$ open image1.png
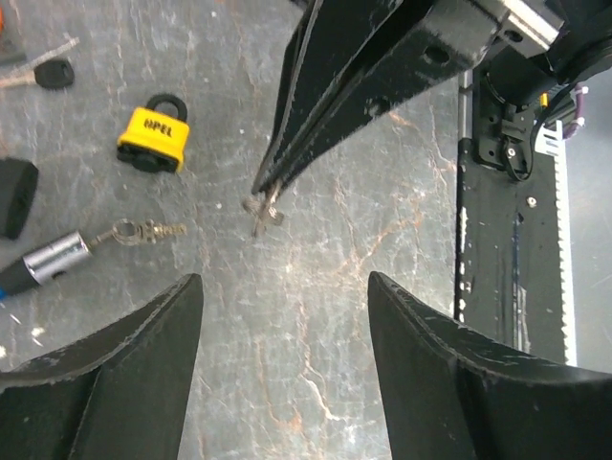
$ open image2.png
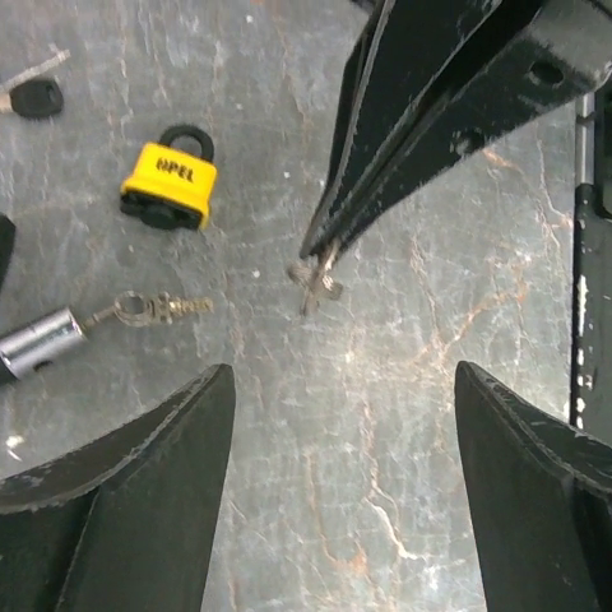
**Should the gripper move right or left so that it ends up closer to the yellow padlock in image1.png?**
Left.

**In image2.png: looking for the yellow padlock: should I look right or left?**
Left.

